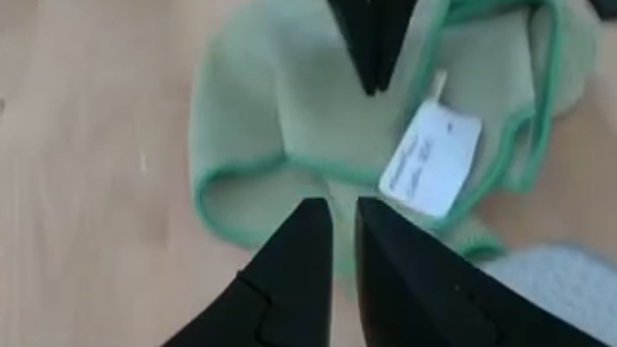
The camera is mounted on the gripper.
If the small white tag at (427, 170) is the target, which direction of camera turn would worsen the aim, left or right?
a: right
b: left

b

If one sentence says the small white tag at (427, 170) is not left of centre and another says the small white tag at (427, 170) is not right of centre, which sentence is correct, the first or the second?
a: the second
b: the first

b

